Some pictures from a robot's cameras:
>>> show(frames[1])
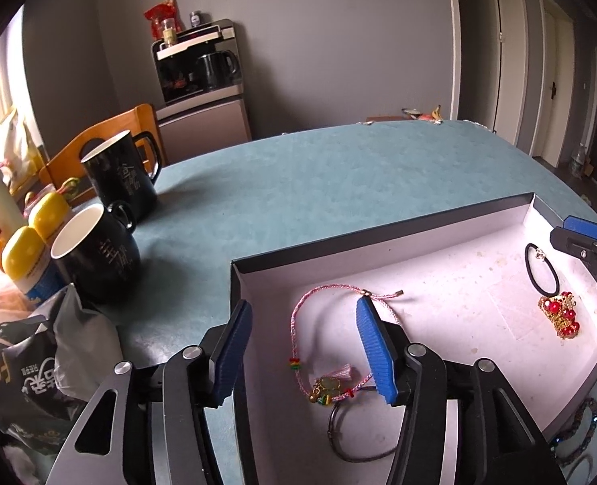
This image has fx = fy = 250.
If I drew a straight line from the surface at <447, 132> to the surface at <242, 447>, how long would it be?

54 centimetres.

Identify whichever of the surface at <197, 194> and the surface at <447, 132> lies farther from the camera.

The surface at <447, 132>.

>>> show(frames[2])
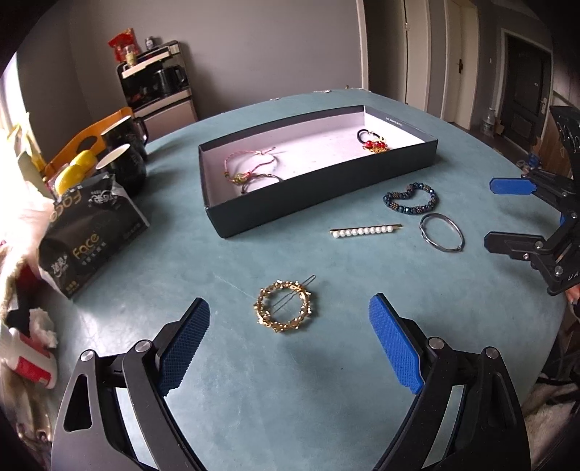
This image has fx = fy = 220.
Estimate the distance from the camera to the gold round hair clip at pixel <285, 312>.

15 centimetres.

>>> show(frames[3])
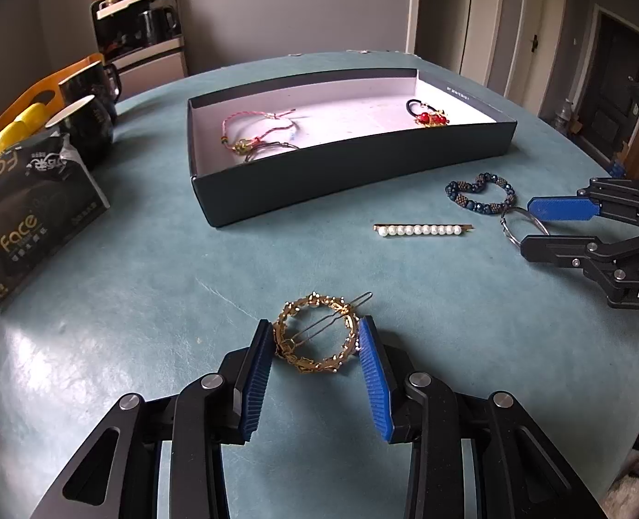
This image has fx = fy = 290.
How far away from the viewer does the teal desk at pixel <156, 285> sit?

15 centimetres.

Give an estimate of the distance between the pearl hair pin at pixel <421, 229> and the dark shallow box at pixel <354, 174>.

6 centimetres.

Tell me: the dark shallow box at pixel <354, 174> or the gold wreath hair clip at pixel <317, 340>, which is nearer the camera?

The gold wreath hair clip.

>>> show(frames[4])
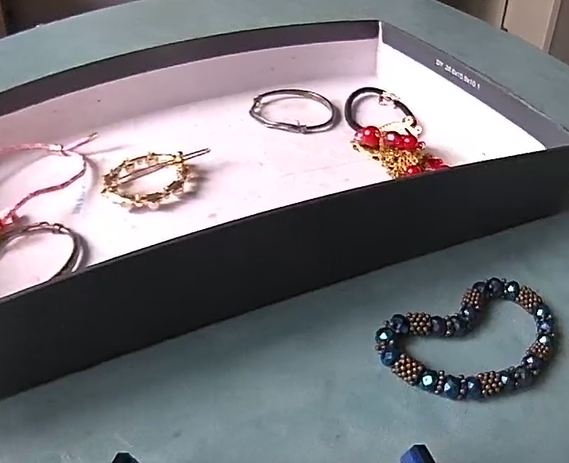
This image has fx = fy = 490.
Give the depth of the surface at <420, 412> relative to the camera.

14 centimetres.

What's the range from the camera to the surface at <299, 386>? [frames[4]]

14 centimetres.

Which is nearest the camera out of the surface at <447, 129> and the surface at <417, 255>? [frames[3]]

The surface at <417, 255>.

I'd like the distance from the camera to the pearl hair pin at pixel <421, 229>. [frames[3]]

17 centimetres.

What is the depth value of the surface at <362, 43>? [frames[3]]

128 centimetres.

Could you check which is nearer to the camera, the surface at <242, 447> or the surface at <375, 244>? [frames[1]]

The surface at <242, 447>.

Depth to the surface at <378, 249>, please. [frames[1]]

17 centimetres.

